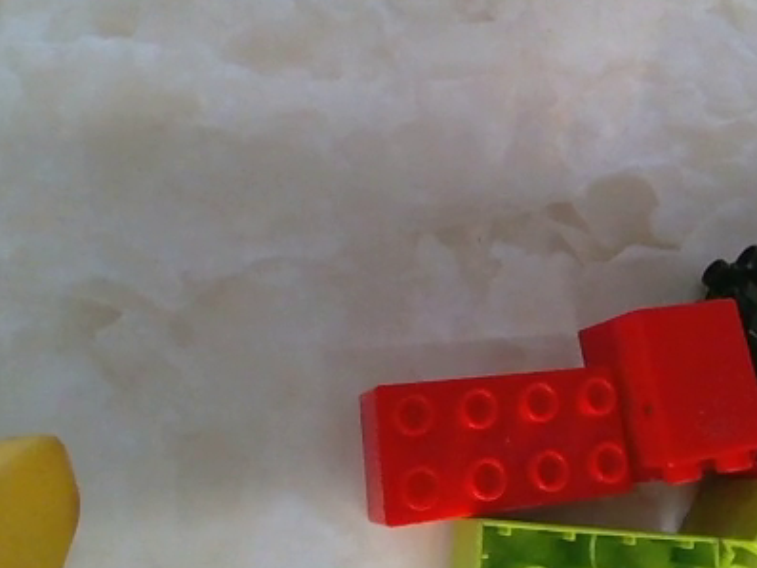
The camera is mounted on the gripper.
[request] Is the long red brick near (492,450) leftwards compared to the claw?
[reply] No.
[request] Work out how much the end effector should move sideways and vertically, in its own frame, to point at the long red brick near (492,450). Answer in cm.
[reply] right by 1.1, down by 5.8
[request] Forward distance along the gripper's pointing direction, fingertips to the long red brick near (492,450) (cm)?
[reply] 6.5
